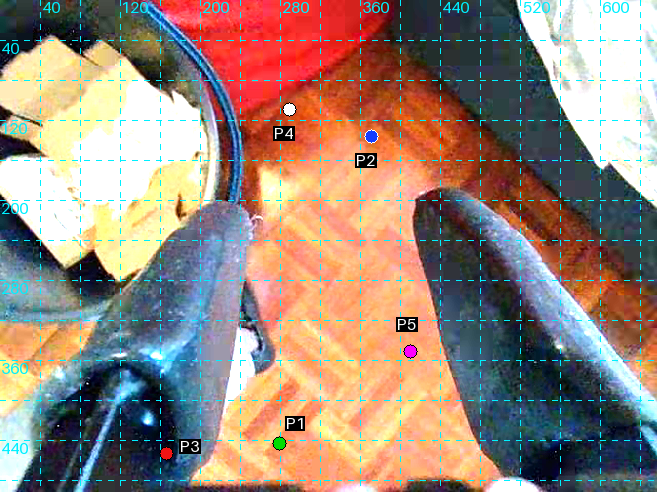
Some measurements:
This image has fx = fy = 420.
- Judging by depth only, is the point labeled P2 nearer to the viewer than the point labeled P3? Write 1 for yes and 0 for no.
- 0
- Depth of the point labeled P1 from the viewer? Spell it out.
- sixty-six centimetres
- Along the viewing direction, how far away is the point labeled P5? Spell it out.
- sixty-seven centimetres
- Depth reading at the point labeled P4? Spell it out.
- sixty-four centimetres
